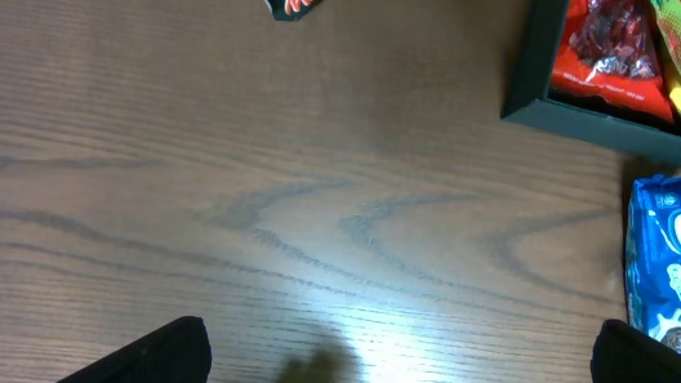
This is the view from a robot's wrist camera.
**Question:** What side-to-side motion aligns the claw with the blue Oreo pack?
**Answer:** 7.5 inches to the right.

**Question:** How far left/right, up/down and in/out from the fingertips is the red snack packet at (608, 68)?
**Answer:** 5.8 inches to the right / 0.9 inches up / 9.0 inches forward.

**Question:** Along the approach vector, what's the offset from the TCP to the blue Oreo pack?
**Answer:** 6.9 inches.

